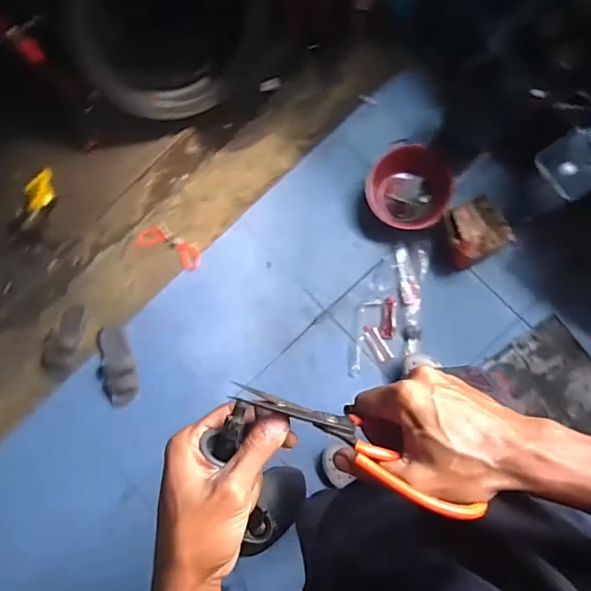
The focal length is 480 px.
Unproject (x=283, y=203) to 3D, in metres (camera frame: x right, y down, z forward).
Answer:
(-0.039, -0.298, 1.558)

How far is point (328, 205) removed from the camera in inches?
60.30

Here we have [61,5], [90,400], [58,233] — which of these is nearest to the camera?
[61,5]

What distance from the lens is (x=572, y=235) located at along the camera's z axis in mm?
1439

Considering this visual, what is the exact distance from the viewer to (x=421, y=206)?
4.951ft

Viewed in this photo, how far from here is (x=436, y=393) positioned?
1.122ft

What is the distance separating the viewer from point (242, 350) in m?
1.521

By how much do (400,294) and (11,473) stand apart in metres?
1.467

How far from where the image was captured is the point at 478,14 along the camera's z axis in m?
1.288

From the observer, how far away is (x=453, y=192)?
147.2 centimetres

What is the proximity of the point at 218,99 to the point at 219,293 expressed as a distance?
64.8 cm

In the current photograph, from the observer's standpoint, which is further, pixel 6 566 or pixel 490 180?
pixel 6 566

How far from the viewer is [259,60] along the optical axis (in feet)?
5.159

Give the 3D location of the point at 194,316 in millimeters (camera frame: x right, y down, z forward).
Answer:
(-326, 69, 1537)

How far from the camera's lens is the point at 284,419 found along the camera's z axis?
0.349 m

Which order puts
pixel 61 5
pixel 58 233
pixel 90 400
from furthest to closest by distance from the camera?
1. pixel 58 233
2. pixel 90 400
3. pixel 61 5

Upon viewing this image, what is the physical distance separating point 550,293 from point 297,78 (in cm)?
107.9

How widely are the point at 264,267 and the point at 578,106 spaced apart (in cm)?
97.8

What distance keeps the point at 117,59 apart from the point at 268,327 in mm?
923

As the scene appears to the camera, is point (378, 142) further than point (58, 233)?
No

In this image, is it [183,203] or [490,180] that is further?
[183,203]

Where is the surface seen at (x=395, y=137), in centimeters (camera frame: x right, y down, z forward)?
(30.0, -47.6, 146.9)

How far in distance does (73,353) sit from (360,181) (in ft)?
3.497
